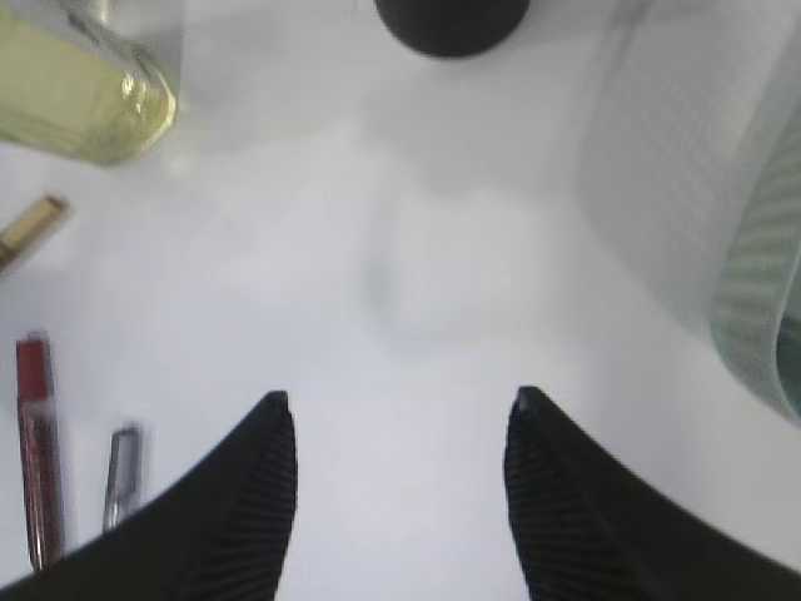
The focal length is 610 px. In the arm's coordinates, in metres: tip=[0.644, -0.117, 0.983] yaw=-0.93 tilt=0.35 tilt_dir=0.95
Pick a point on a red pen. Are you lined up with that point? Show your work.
Red pen: at (38, 438)
Where the gripper would land: (431, 293)
Offset right in the image ≈ -0.200 m
Offset up in the image ≈ -0.076 m
Image right, in the arm's axes = (cos(yaw), sin(yaw)) = (cos(-0.93), sin(-0.93)) = (0.598, -0.802)
Image up, in the arm's axes = (-sin(yaw), cos(yaw)) = (0.802, 0.598)
Move = offset right * image right + offset up * image up = -0.200 * (0.598, -0.802) + (-0.076) * (0.802, 0.598) = (-0.181, 0.115) m
Goal = tip + move = (0.644, -0.117) + (-0.181, 0.115) = (0.463, -0.002) m
Length of the move = sqrt((-0.181)^2 + 0.115^2) = 0.214 m
Lined up (within 0.02 m)? 0.214 >= 0.02, so no
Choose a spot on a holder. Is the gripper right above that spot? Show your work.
Holder: at (452, 25)
Where the gripper would land: (431, 293)
Offset right in the image ≈ 0.010 m
Offset up in the image ≈ 0.120 m
Image right, in the arm's axes = (cos(yaw), sin(yaw)) = (cos(-0.93), sin(-0.93)) = (0.598, -0.802)
Image up, in the arm's axes = (-sin(yaw), cos(yaw)) = (0.802, 0.598)
Move = offset right * image right + offset up * image up = 0.010 * (0.598, -0.802) + 0.120 * (0.802, 0.598) = (0.102, 0.064) m
Goal = tip + move = (0.644, -0.117) + (0.102, 0.064) = (0.746, -0.053) m
Length of the move = sqrt(0.102^2 + 0.064^2) = 0.120 m
Lined up (within 0.02 m)? 0.120 >= 0.02, so no
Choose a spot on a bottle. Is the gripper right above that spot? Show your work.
Bottle: at (75, 88)
Where the gripper would land: (431, 293)
Offset right in the image ≈ -0.139 m
Offset up in the image ≈ 0.088 m
Image right, in the arm's axes = (cos(yaw), sin(yaw)) = (cos(-0.93), sin(-0.93)) = (0.598, -0.802)
Image up, in the arm's axes = (-sin(yaw), cos(yaw)) = (0.802, 0.598)
Move = offset right * image right + offset up * image up = -0.139 * (0.598, -0.802) + 0.088 * (0.802, 0.598) = (-0.013, 0.164) m
Goal = tip + move = (0.644, -0.117) + (-0.013, 0.164) = (0.631, 0.047) m
Length of the move = sqrt((-0.013)^2 + 0.164^2) = 0.165 m
Lined up (within 0.02 m)? 0.165 >= 0.02, so no
